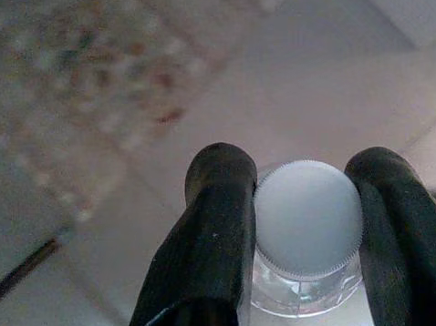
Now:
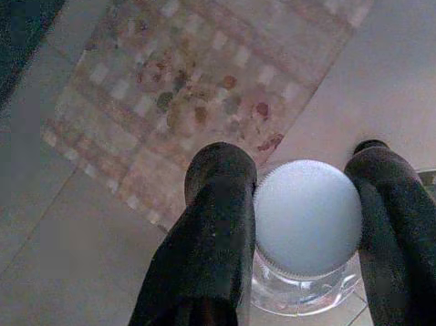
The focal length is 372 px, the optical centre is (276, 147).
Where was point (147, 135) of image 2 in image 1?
[45, 92]
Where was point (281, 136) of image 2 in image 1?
[183, 110]
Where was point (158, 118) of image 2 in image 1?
[59, 76]
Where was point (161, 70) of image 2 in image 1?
[66, 26]
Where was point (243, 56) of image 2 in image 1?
[153, 24]
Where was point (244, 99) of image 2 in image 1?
[149, 68]
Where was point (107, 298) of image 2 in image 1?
out of view
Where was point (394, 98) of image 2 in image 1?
[297, 87]
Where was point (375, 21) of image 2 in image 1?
[287, 7]
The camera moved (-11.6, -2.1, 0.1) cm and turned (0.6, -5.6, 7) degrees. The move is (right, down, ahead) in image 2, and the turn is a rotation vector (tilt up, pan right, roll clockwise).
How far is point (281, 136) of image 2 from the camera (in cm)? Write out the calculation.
Match in image 1: (183, 110)
Lens distortion: small
Without the rotation = (183, 110) rotated by (-0.6, 5.6, -7) degrees = (217, 124)
Shift in x = 217 - 281 = -64 px
Pixels from centre = 217 - 276 = -59 px
Depth = (focal length * move right - pixels from centre * move ahead) / shift = (372 * (-11.6) - (-59) * 0.1) / (-64) = (-4315.2 - (-5.9)) / (-64) = -4309.3 / (-64) = 67.3 cm
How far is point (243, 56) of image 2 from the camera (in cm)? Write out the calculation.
Match in image 1: (153, 24)
Lens distortion: small
Without the rotation = (153, 24) rotated by (-0.6, 5.6, -7) degrees = (179, 45)
Shift in x = 179 - 243 = -64 px
Pixels from centre = 179 - 276 = -97 px
Depth = (focal length * move right - pixels from centre * move ahead) / shift = (372 * (-11.6) - (-97) * 0.1) / (-64) = (-4315.2 - (-9.7)) / (-64) = -4305.5 / (-64) = 67.3 cm
